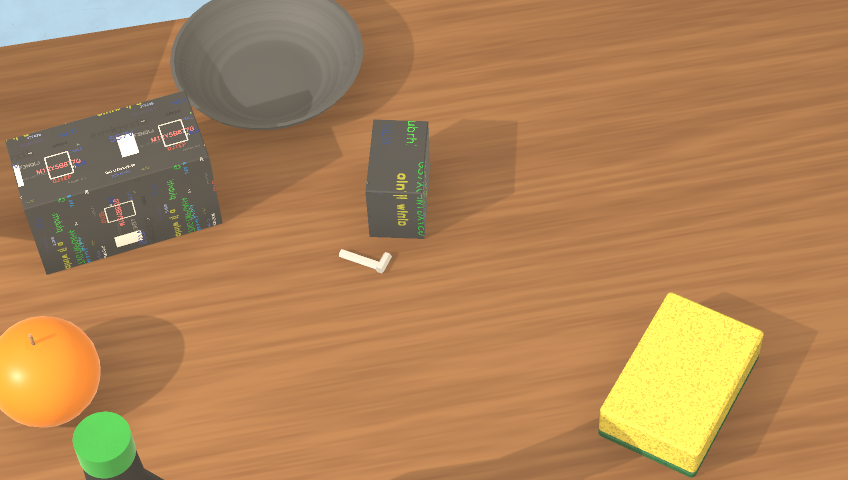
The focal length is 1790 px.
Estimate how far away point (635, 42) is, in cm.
138.2
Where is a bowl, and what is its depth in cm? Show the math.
Pixel: (266, 60)
Edge pixels: (170, 65), (360, 65)
Span in the image = 360 - 170 = 190 px
Physical span ≈ 14.2 cm
Depth = focal length · physical span / span in the image = 1790 · 14.2 / 190 = 133.8 cm
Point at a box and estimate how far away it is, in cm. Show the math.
Pixel: (398, 179)
Edge pixels: (395, 237), (400, 120)
Span in the image = √((400 - 395)² + (237 - 120)²) = 117 px
Physical span ≈ 8.4 cm
Depth = focal length · physical span / span in the image = 1790 · 8.4 / 117 = 128.5 cm
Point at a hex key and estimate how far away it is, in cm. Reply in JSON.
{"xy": [367, 261], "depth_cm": 126.1}
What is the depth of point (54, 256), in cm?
125.5
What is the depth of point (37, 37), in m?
2.591
